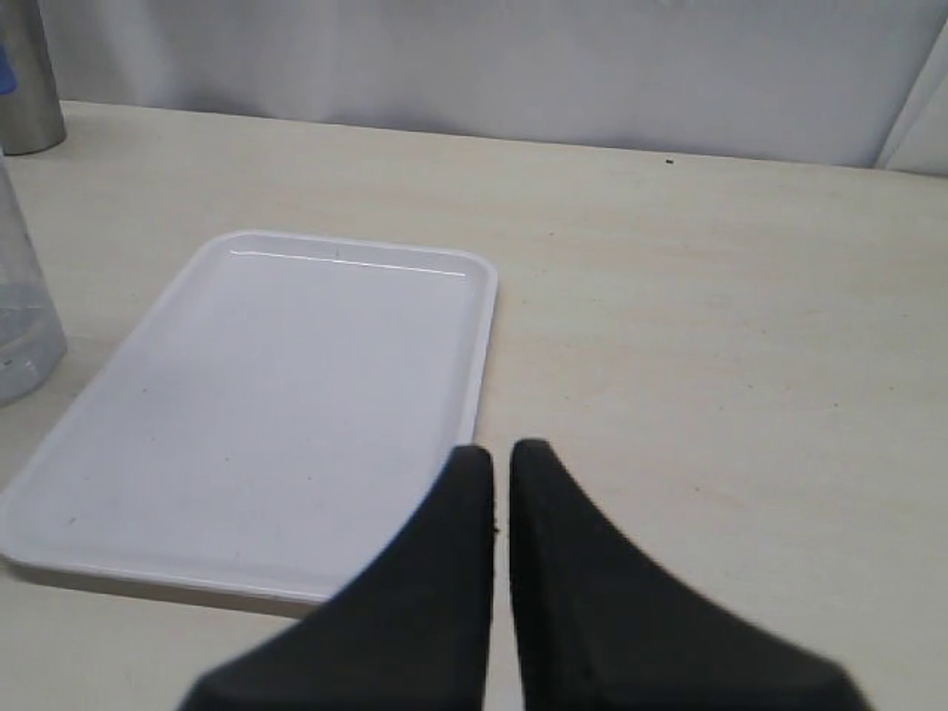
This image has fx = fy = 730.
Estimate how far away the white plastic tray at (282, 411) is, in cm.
39.0
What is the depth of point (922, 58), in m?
0.604
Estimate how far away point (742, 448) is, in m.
0.391
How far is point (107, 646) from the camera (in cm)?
29.2
